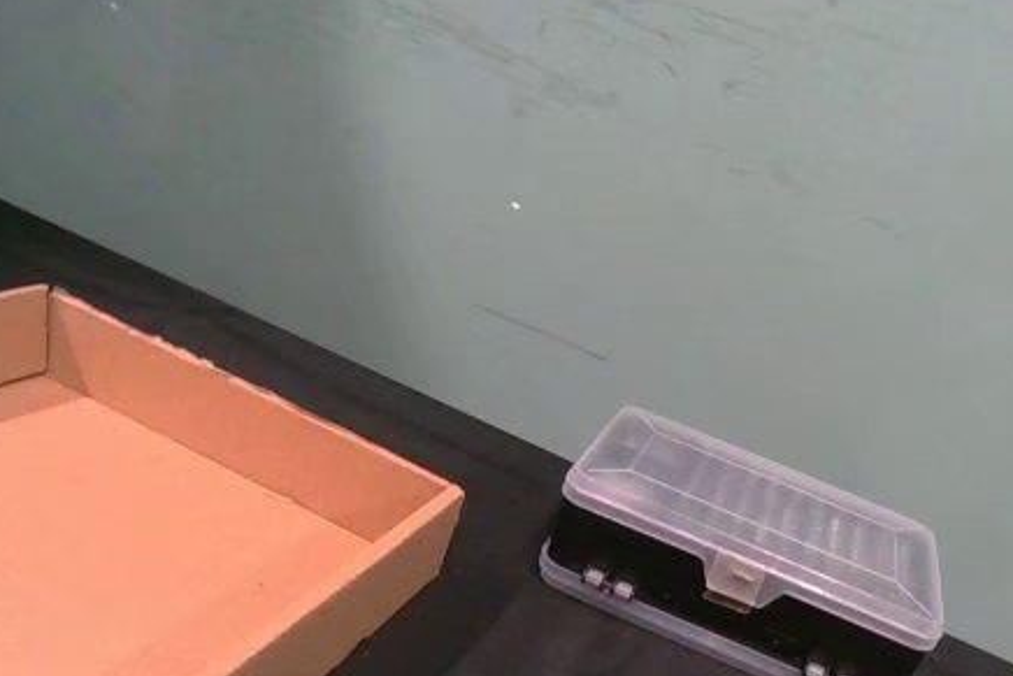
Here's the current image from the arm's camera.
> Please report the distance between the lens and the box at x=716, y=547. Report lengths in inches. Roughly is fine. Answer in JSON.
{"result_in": 14}
